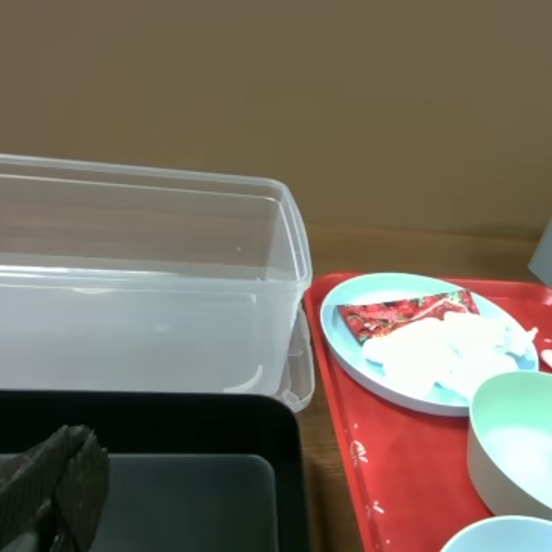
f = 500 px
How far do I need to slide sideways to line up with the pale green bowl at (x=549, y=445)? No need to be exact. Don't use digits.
Fourteen centimetres to the right
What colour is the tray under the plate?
Red
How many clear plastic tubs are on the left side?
There is one clear plastic tub.
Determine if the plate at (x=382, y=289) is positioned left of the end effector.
No
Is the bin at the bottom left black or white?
Black
